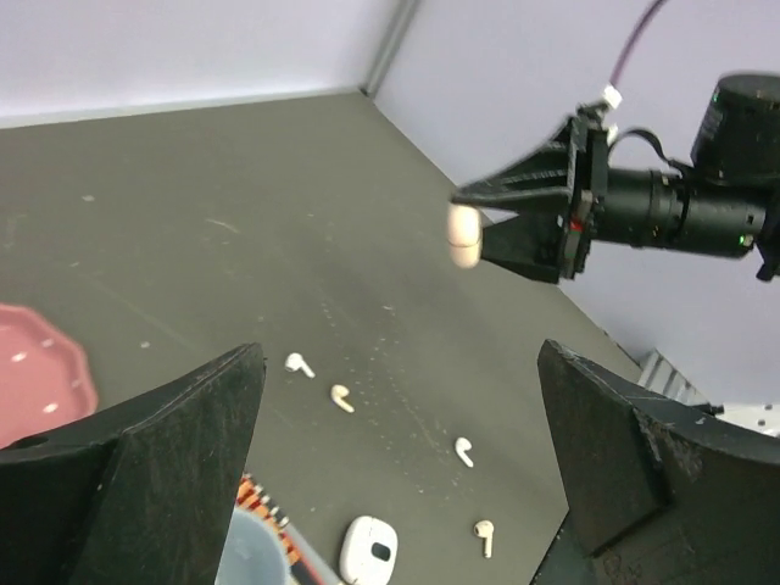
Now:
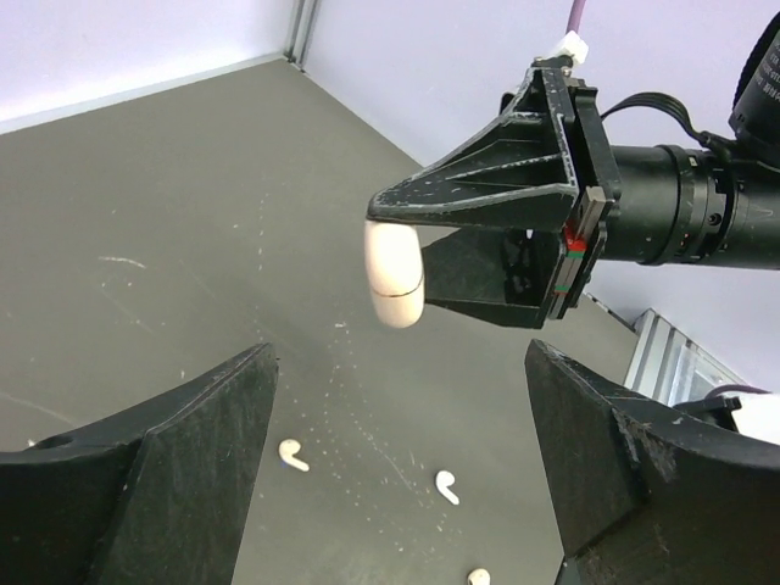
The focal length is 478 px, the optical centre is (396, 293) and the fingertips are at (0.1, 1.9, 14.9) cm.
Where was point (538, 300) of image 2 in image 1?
[554, 262]
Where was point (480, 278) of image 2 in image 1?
[520, 247]
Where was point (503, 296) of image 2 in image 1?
[533, 259]
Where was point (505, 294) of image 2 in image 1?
[534, 258]
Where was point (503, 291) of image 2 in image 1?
[534, 256]
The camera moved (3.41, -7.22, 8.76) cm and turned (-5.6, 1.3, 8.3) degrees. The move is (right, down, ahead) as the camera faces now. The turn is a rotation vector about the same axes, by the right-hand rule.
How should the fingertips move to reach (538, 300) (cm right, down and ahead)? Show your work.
Match in image 1: (554, 262)
Lens distortion: small
Without the rotation = (554, 262) rotated by (5.6, -1.3, -8.3) degrees = (535, 193)
Shift in y = 193 - 300 = -107 px
Pixels from centre = 193 - 293 = -100 px
Depth = (focal length * move down - pixels from centre * move ahead) / shift = (478 * (-7.22) - (-100) * 8.76) / (-107) = (-3451.16 - (-876)) / (-107) = -2575.16 / (-107) = 24.1 cm
Right of the camera = (x - centre x) * depth / focal length = (538 - 396) * 24.1 / 478 = 7.2 cm
Down from the camera = (y - centre y) * depth / focal length = (300 - 293) * 24.1 / 478 = 0.4 cm
Offset = (right, down, depth) - fingertips = (7.2, 0.4, 24.1) - (0.1, 1.9, 14.9) = (7.1, -1.5, 9.2) cm
If I closed now, would that point be between the fingertips? no
